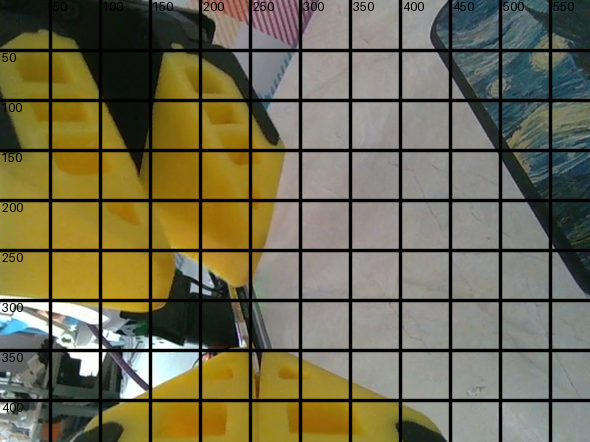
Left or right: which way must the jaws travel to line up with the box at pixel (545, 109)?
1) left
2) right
2)
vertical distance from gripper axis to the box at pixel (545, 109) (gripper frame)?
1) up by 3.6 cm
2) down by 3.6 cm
1)
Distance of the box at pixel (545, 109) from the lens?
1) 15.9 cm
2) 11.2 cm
1)
